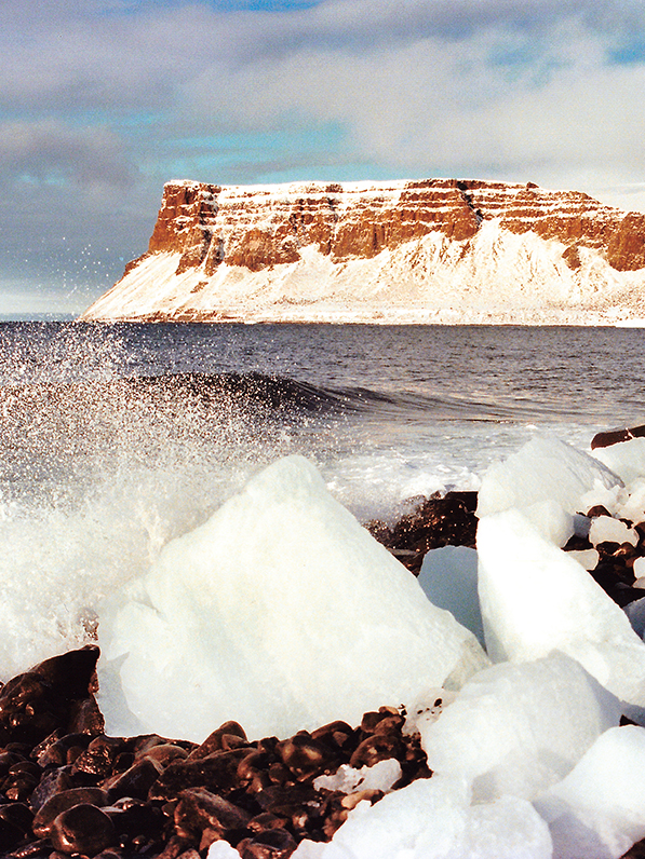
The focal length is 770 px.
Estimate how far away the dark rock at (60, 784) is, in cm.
296.5
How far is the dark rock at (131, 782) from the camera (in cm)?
279.5
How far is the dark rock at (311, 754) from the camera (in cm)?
268.4
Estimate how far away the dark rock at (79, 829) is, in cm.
249.8
